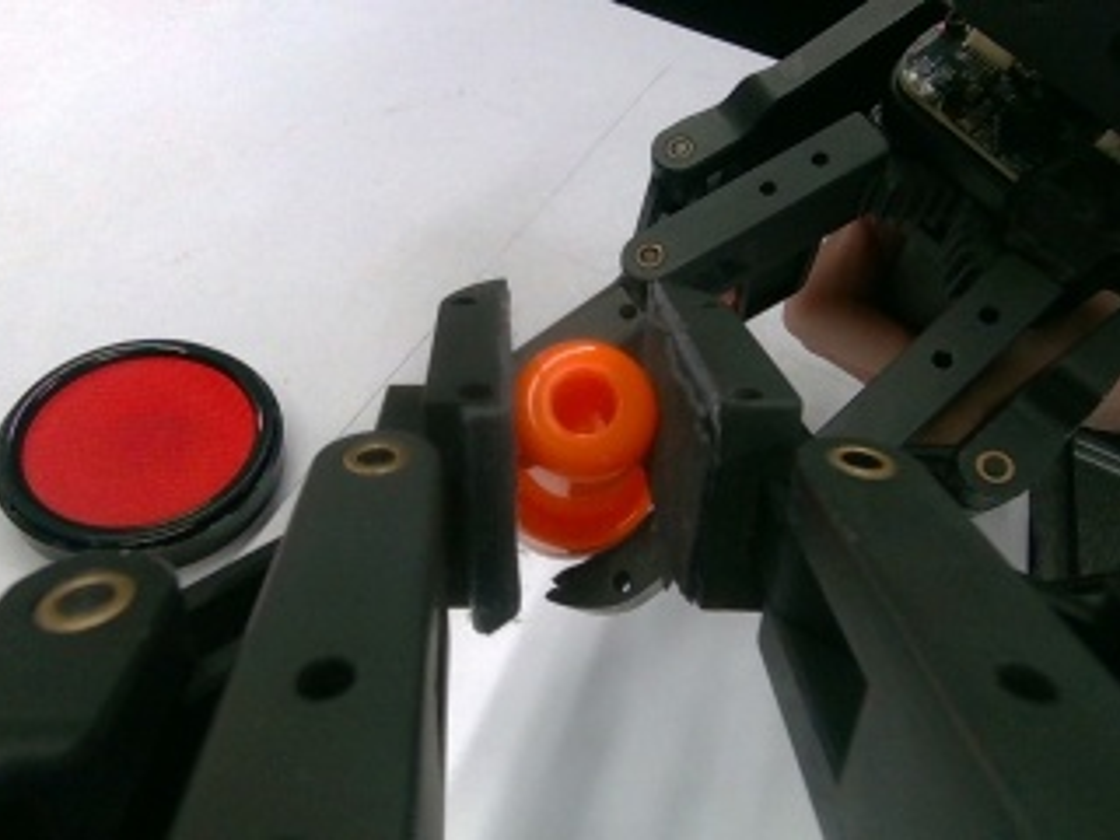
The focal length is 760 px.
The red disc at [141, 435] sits 19.5 centimetres from the camera.
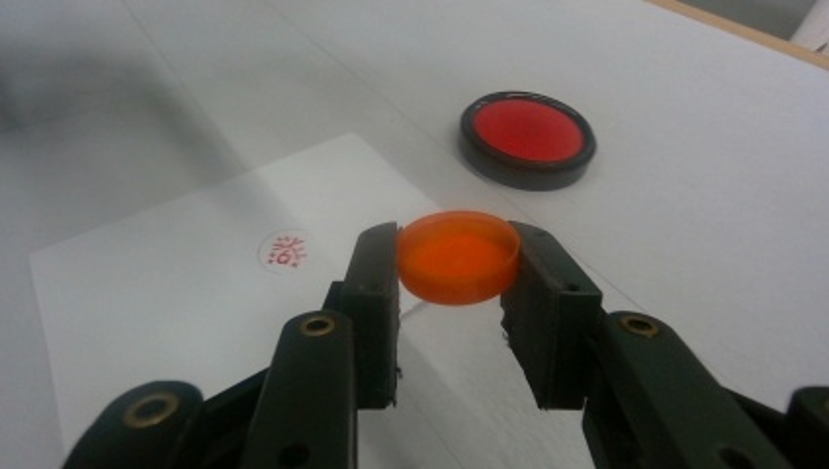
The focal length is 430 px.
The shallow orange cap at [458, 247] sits 8.5 centimetres from the camera.
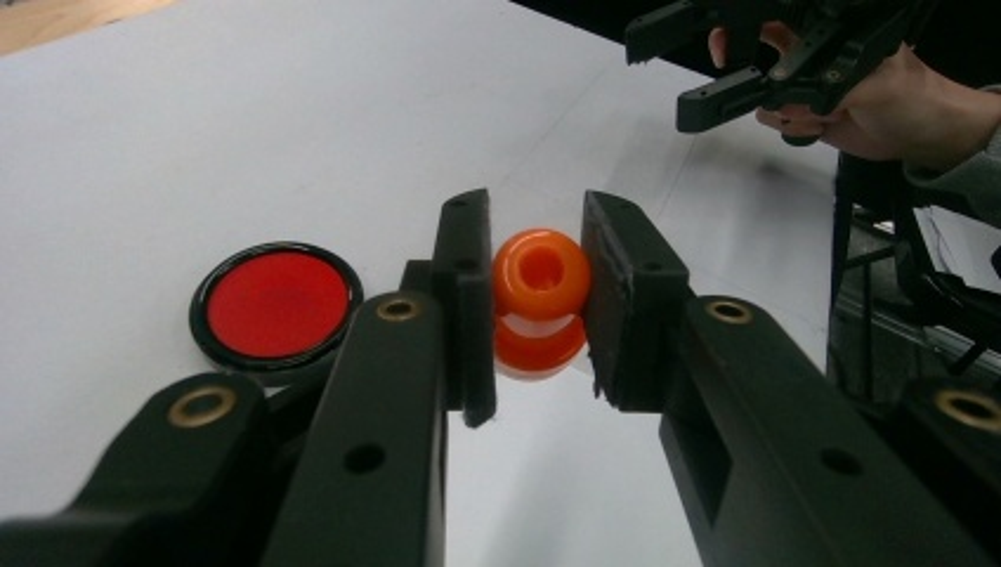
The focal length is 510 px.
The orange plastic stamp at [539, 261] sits 10.5 centimetres from the camera.
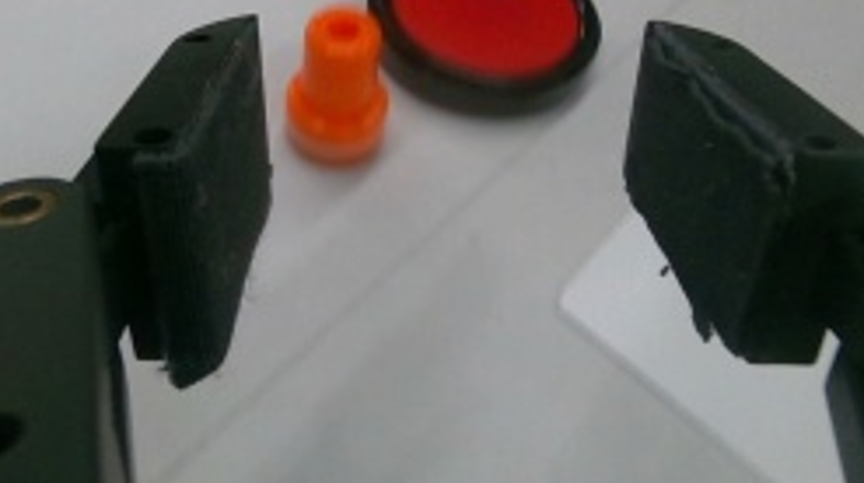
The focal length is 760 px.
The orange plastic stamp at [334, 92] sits 18.1 centimetres from the camera.
